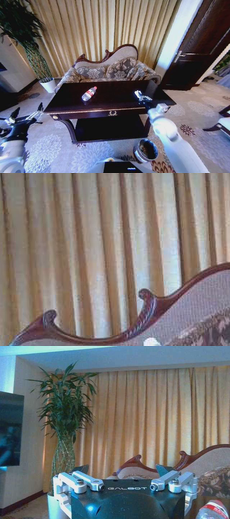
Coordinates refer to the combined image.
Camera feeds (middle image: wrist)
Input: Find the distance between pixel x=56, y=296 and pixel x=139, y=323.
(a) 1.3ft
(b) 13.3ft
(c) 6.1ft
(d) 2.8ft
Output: (d)
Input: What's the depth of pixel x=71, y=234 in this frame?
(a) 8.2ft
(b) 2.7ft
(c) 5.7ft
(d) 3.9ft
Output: (a)
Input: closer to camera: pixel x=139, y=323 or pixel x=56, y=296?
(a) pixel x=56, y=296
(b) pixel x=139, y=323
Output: (b)
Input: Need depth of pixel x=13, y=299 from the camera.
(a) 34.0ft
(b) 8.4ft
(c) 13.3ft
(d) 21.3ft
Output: (b)
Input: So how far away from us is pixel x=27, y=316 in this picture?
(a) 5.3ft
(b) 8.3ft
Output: (b)
